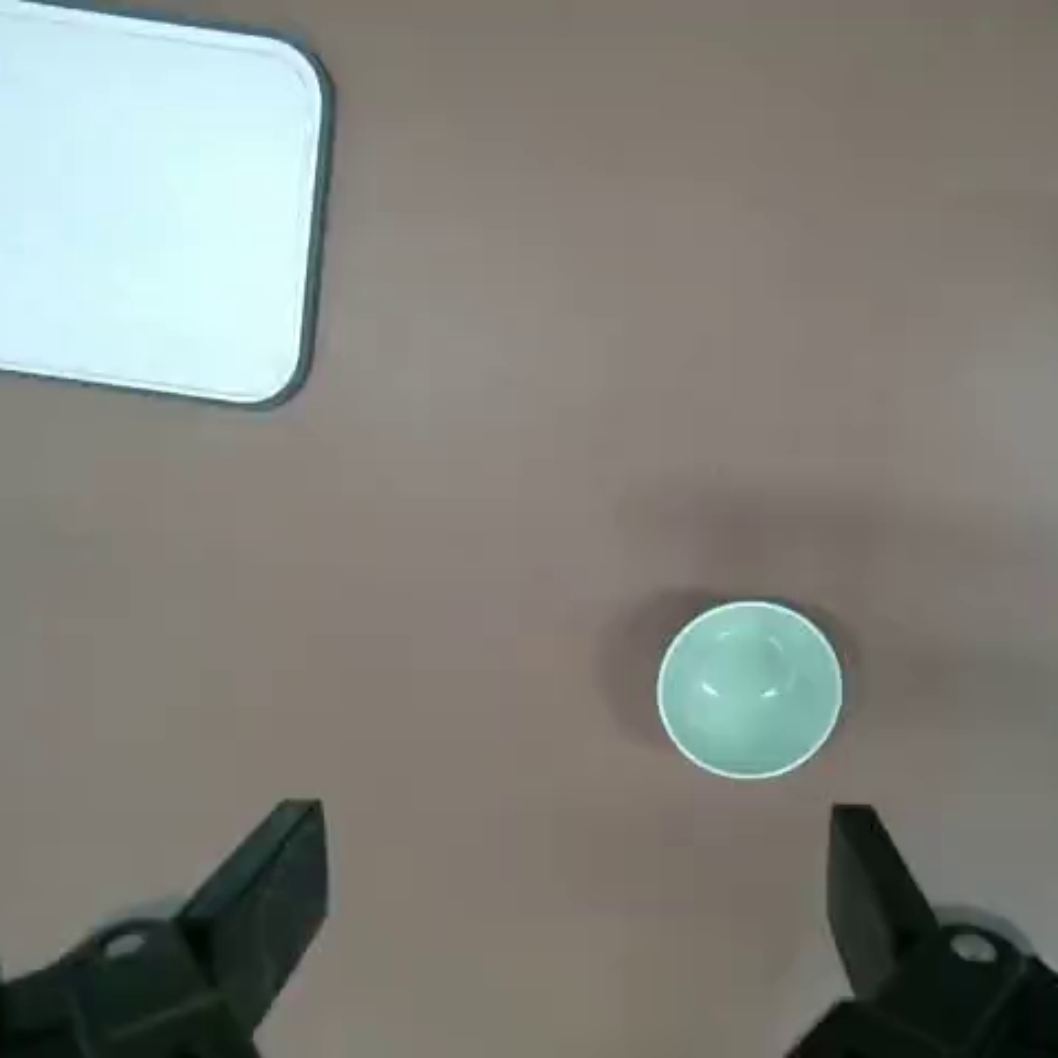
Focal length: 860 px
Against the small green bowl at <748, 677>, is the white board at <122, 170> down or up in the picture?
up
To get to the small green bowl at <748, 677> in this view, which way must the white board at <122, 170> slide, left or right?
right
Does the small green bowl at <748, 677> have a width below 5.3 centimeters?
no
